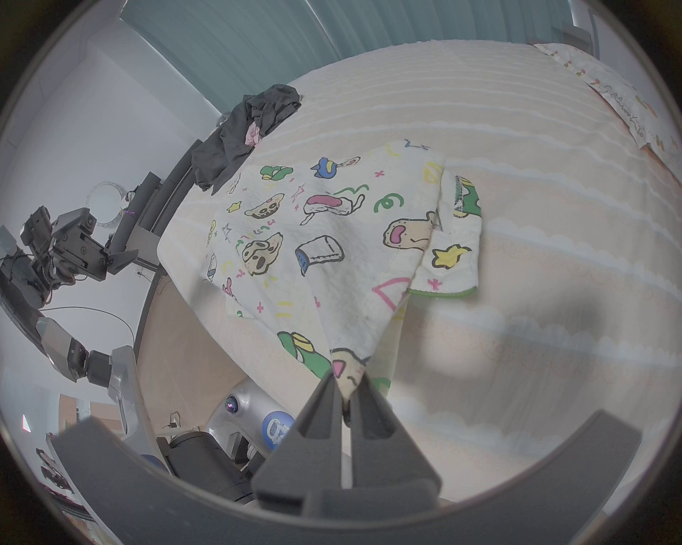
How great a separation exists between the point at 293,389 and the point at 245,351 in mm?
79

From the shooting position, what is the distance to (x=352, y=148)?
9.26 inches

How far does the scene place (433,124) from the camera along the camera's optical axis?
190 millimetres

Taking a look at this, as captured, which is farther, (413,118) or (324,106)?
(324,106)

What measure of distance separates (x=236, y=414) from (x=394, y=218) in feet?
1.680

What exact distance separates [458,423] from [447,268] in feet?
0.340

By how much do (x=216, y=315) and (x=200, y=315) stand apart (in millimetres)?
65

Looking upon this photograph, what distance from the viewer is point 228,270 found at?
160 millimetres

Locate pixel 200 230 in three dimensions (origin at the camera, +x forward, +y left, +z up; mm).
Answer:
(387, 350, 109)

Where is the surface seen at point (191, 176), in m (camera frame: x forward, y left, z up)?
(1.576, 1.681, 1.102)

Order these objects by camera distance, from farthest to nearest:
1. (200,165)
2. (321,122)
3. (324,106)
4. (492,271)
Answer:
(200,165), (324,106), (321,122), (492,271)

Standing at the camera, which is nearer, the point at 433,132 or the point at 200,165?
the point at 433,132

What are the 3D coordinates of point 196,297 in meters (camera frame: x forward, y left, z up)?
(0.283, 0.264, -0.045)

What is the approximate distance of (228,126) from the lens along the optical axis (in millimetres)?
429

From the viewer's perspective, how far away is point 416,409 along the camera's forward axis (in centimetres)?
10.2

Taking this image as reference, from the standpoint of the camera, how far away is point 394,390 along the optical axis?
0.370ft

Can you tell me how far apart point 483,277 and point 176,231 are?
845 millimetres

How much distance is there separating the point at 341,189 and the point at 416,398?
16.9 cm

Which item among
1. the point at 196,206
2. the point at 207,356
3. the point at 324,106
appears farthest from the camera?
the point at 207,356

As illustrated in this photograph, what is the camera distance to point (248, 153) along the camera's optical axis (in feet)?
1.472

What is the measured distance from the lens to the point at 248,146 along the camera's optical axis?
45.1cm

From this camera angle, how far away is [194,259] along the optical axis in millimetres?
339

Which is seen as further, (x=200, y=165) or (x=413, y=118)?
(x=200, y=165)
